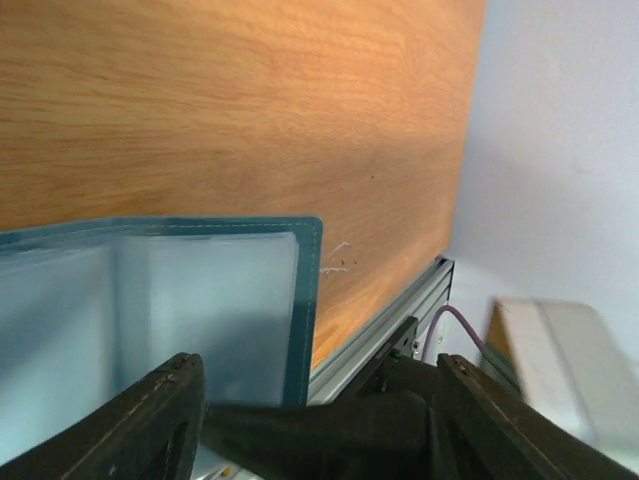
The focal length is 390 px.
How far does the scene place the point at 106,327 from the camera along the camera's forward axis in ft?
0.423

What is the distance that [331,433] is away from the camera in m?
0.125

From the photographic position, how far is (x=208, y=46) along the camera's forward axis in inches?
5.69

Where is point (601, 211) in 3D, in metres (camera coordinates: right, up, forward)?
(0.385, 0.035, 0.523)

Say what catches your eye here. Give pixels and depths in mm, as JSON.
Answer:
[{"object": "card holder", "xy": [199, 300], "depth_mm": 160}]

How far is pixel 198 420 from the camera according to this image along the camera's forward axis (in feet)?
0.321

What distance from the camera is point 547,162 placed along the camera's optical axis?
0.538 metres

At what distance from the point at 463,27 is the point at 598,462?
0.485 metres

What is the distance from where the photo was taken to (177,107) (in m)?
0.138

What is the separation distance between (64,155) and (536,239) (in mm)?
606

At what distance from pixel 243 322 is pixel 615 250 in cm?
56.2

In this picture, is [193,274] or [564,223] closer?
[193,274]

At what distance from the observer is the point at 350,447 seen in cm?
12.5

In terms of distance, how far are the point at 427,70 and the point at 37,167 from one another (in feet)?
1.111

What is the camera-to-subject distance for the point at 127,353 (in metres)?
0.136

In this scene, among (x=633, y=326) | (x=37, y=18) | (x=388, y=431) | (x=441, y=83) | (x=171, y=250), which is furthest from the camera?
(x=633, y=326)

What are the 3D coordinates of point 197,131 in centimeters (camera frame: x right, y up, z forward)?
(-4.5, 4.0, 14.8)

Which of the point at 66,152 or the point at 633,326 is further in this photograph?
the point at 633,326
